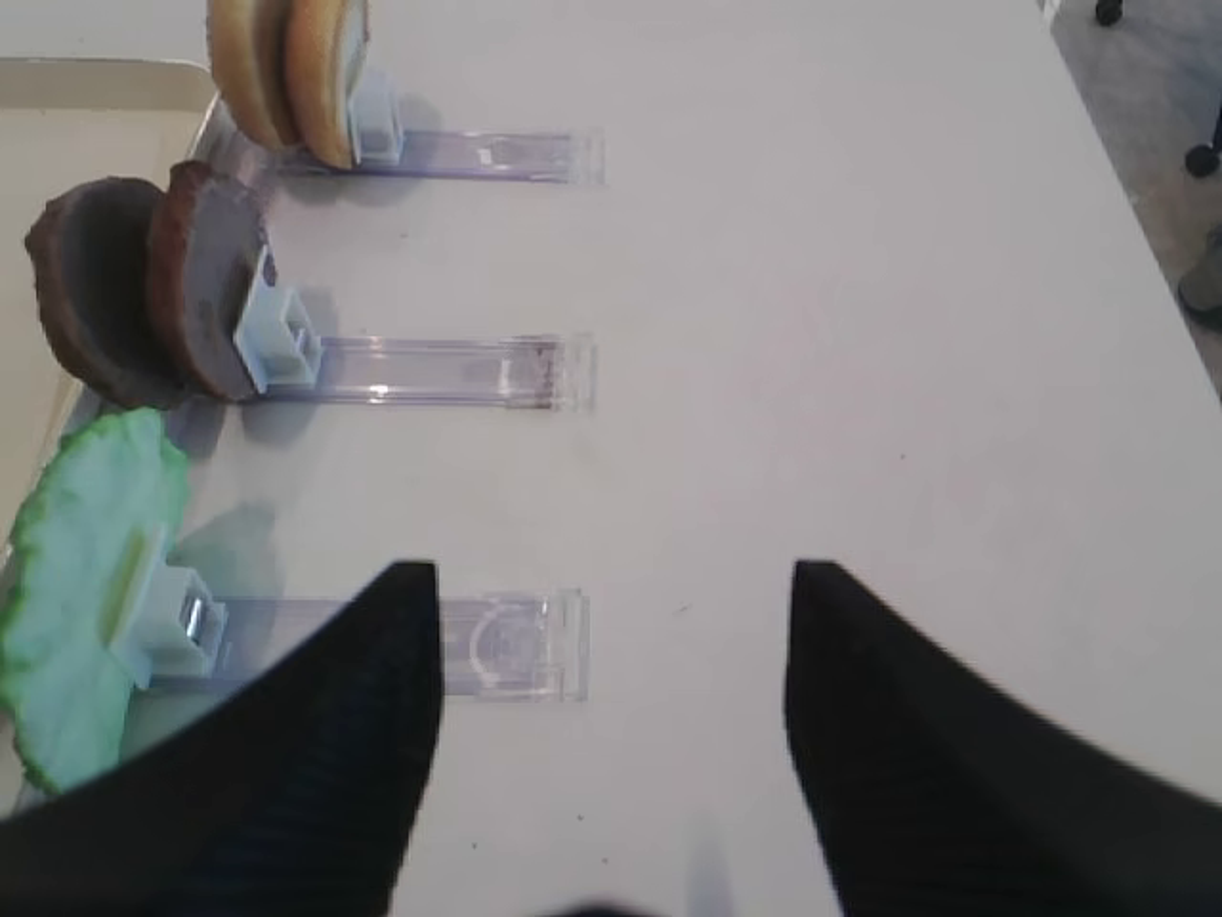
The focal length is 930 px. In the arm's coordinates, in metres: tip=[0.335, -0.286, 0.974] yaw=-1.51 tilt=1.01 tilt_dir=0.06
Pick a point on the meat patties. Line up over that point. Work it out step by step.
Meat patties: at (155, 287)
Going straight down, the gripper lands: below the image
Offset right in the image ≈ -0.140 m
Offset up in the image ≈ 0.163 m
Image right, in the arm's axes = (cos(yaw), sin(yaw)) = (cos(-1.51), sin(-1.51)) = (0.061, -0.998)
Image up, in the arm's axes = (-sin(yaw), cos(yaw)) = (0.998, 0.061)
Move = offset right · image right + offset up · image up = -0.140 · (0.061, -0.998) + 0.163 · (0.998, 0.061) = (0.154, 0.150) m
Goal = tip + move = (0.335, -0.286) + (0.154, 0.150) = (0.489, -0.136) m
Length of the move = √(0.154² + 0.150²) = 0.215 m
Lined up before moving (within 0.02 m)? 0.215 ≥ 0.02, so no
